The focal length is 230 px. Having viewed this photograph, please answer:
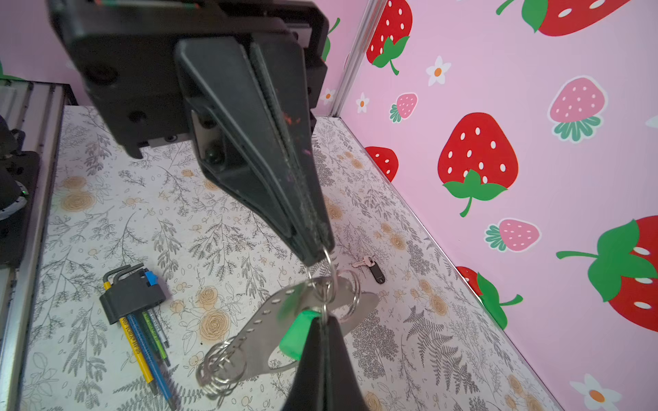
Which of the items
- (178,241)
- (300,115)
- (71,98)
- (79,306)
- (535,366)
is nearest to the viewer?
(300,115)

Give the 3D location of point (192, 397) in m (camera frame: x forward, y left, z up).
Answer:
(0.277, 0.160, -0.222)

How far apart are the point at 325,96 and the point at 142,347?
80.6 cm

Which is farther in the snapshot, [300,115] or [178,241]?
[178,241]

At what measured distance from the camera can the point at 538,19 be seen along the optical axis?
0.421 m

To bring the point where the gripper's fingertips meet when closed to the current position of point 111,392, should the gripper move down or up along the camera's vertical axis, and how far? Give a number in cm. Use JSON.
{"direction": "down", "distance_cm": 15.1}

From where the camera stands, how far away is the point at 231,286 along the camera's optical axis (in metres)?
0.369

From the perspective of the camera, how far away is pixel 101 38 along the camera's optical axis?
66 mm

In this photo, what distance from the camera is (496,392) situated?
41.0 cm

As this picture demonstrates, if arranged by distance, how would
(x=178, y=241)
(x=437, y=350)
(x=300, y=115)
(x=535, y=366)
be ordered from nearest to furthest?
(x=300, y=115) → (x=178, y=241) → (x=437, y=350) → (x=535, y=366)

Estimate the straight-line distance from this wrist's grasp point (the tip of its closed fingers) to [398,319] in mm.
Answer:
401

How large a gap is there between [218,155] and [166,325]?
31.4 centimetres

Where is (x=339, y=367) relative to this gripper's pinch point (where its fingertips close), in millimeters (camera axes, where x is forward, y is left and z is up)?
(-27, -5, 5)

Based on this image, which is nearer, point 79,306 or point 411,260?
point 79,306

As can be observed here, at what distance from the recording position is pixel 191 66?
74 millimetres

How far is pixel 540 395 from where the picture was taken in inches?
17.28

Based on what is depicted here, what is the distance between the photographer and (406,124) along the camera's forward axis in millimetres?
669

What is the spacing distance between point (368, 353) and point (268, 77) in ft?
1.356

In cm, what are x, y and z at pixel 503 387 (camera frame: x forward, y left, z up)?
(42.2, -32.7, -32.3)

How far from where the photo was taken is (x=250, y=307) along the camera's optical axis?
360 millimetres

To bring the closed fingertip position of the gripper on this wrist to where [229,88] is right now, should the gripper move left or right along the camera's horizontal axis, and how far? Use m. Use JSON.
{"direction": "left", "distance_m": 0.031}

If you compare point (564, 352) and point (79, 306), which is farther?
point (564, 352)

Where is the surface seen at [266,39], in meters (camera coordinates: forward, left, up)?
(0.087, 0.022, 0.057)

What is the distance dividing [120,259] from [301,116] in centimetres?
40.4

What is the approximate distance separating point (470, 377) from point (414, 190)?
418mm

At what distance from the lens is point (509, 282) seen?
50.9 centimetres

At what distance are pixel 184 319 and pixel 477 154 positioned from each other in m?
0.640
